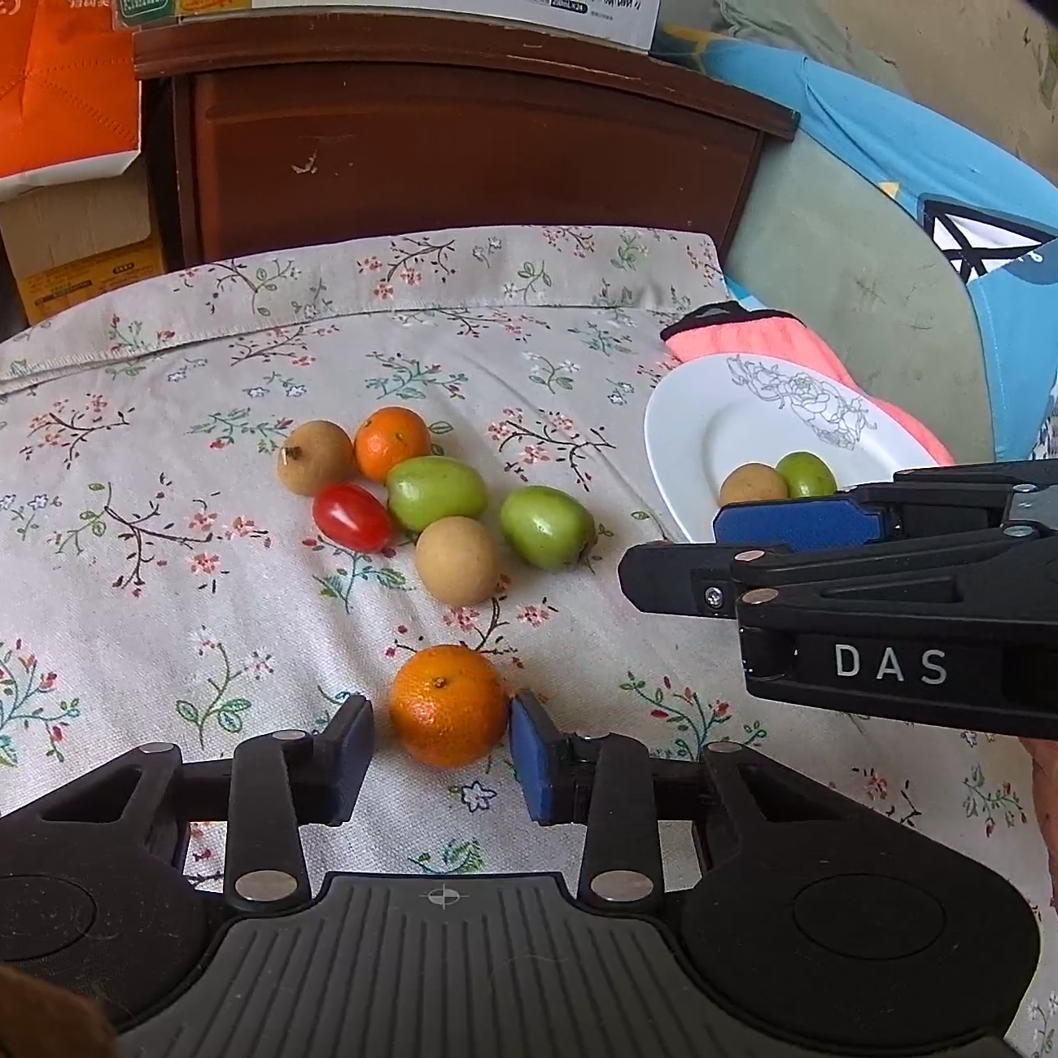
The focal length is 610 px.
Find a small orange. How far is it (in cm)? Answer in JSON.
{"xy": [447, 696], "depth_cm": 14.8}
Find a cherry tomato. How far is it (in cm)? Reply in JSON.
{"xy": [352, 516], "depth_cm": 20.5}
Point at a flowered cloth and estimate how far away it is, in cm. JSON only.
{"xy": [135, 585], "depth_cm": 19.4}
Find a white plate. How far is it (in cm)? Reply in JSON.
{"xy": [723, 413], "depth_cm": 28.0}
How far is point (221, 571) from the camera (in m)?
0.203
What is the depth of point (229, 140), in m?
0.265
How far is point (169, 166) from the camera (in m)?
0.280
